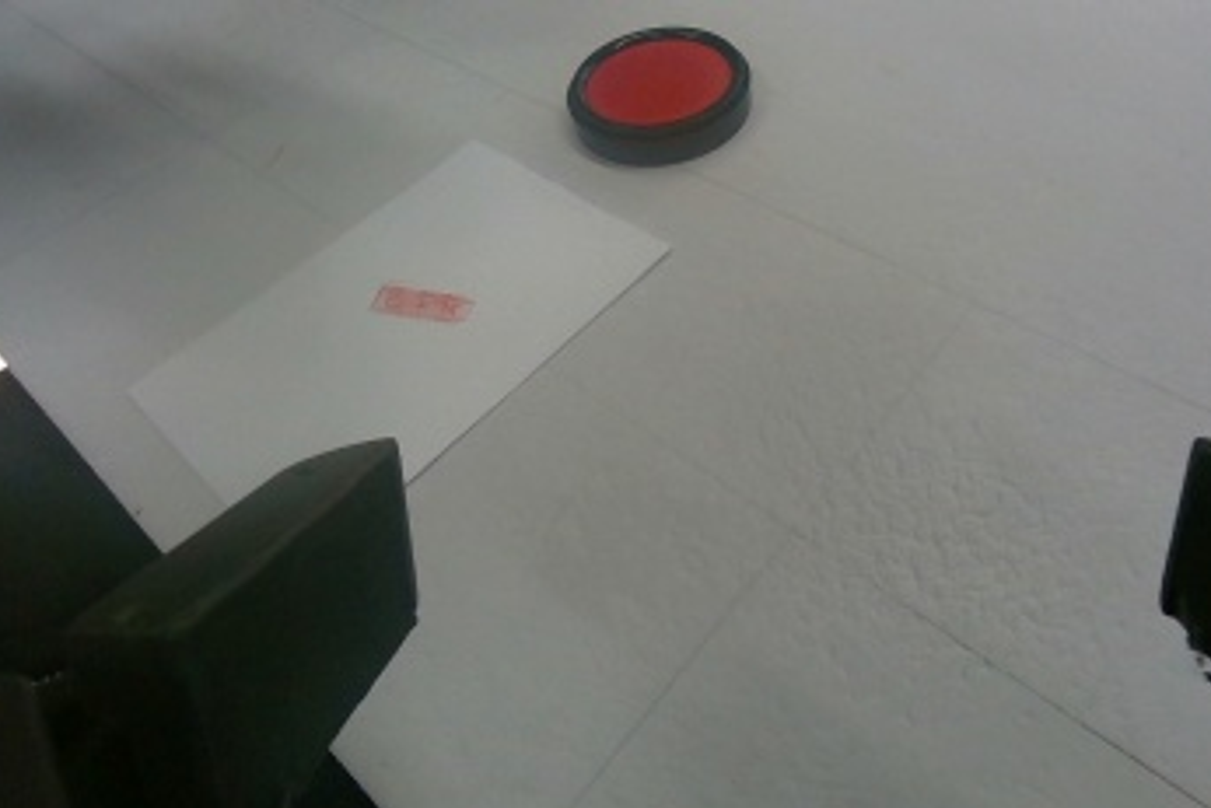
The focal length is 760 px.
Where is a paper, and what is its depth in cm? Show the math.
Pixel: (393, 337)
Opposite edges: (209, 477), (590, 203)
Size in pixels = sqrt((590 - 209)^2 + (477 - 203)^2) = 469 px
True size ≈ 14.7 cm
Distance from the camera = focal length * true size / size in pixels = 760 * 14.7 / 469 = 23.8 cm
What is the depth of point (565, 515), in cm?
20.2
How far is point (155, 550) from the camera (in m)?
0.208
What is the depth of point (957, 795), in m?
0.157
